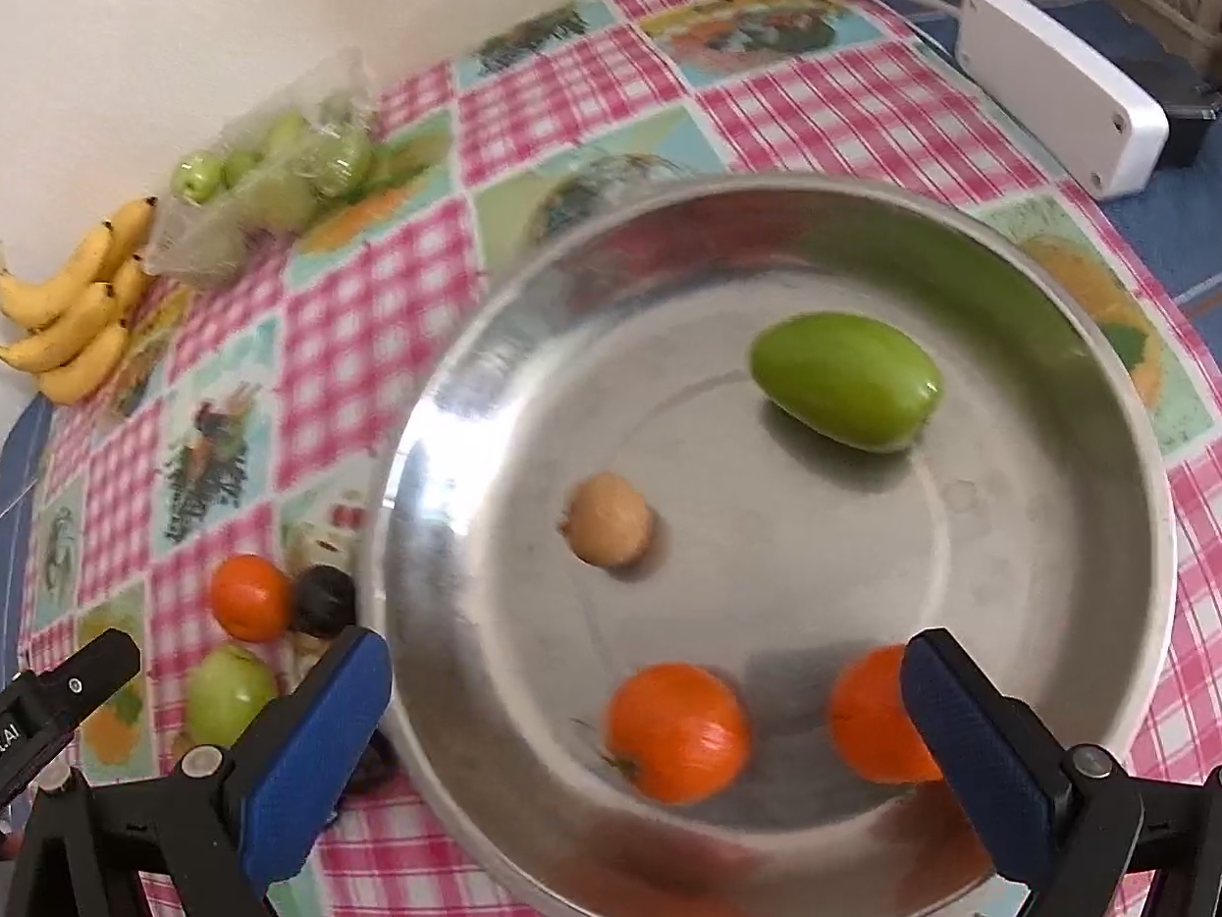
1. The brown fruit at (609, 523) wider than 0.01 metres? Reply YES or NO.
YES
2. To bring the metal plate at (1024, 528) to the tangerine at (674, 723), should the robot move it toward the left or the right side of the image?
Left
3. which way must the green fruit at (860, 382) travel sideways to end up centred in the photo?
Left
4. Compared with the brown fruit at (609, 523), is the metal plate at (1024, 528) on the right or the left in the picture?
Right
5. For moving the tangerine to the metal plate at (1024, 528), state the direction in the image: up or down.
Up
